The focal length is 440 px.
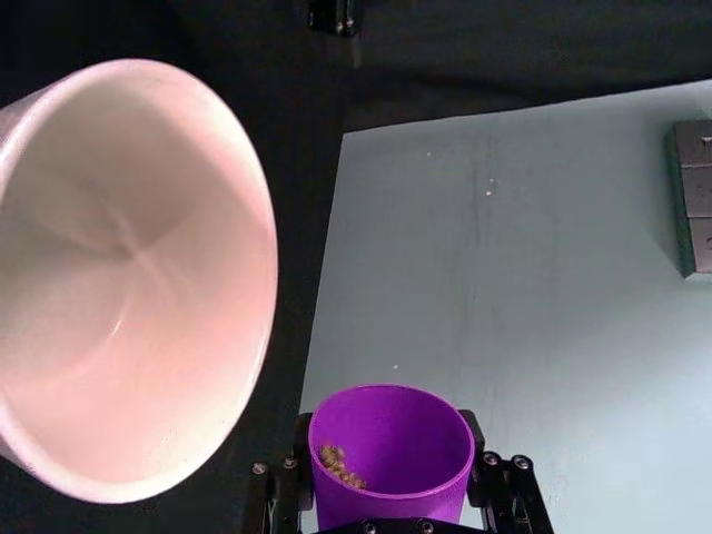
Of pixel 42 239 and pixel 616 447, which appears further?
pixel 616 447

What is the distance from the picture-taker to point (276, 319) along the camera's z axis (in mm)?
380

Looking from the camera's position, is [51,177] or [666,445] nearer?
[51,177]

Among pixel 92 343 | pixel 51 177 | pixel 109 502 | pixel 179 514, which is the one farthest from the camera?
pixel 179 514

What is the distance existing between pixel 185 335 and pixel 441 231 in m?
0.64

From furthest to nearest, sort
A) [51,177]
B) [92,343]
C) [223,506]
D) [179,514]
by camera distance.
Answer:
[223,506]
[179,514]
[92,343]
[51,177]

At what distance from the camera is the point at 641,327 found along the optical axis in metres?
0.66

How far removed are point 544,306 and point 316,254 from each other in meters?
0.42

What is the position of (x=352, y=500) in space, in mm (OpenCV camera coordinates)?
(-1, 66, 123)

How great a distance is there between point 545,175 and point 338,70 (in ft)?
1.46

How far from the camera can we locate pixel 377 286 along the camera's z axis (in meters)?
0.78

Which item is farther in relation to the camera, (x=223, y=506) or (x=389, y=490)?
(x=223, y=506)

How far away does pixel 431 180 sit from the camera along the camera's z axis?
2.710 ft

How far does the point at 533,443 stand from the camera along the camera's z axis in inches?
25.12

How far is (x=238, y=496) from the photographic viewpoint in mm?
336

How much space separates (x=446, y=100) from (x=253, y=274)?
66.8 centimetres

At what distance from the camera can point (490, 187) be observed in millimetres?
792

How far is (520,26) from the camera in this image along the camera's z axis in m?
0.73

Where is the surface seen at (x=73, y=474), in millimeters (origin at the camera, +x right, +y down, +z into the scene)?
(-67, 49, 103)

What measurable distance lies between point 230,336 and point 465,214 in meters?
0.65

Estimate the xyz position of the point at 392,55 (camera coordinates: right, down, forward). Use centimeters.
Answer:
(6.7, -38.4, 78.7)

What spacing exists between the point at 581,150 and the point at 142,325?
31.36 inches

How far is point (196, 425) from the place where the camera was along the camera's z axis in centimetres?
16.3
